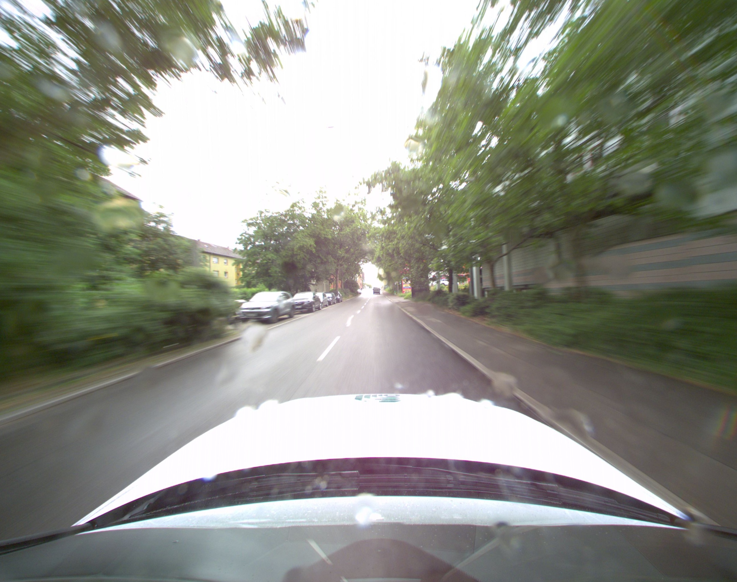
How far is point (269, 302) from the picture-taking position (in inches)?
577

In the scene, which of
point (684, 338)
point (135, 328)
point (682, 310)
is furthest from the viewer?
point (135, 328)

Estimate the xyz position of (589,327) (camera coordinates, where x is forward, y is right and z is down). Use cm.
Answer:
(550, 431, 76)

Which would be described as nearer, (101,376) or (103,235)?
(101,376)

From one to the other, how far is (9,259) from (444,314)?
1437cm

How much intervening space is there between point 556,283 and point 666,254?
5.12 meters

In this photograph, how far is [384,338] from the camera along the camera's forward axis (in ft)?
28.8

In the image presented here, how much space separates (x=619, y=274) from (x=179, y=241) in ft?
110

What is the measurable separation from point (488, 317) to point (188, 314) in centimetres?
1072

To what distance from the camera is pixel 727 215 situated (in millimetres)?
6700

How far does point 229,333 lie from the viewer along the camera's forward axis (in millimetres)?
9959

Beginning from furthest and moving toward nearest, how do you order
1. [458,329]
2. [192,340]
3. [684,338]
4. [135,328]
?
[458,329] → [192,340] → [135,328] → [684,338]

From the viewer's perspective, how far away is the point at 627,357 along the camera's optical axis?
474 cm

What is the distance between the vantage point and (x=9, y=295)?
3967 mm

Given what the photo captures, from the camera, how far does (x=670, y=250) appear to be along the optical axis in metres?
9.97

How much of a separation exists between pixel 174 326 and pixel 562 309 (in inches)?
433

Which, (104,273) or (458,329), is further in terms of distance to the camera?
(458,329)

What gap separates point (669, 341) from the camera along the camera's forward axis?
431 centimetres

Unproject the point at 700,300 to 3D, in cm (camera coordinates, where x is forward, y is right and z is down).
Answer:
(431, 511, 17)

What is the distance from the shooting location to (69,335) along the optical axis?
14.6 feet

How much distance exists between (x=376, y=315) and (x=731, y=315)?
13.9 meters

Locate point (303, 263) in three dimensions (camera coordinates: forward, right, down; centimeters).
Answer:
(3723, -943, -344)

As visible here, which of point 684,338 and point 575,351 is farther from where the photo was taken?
point 575,351
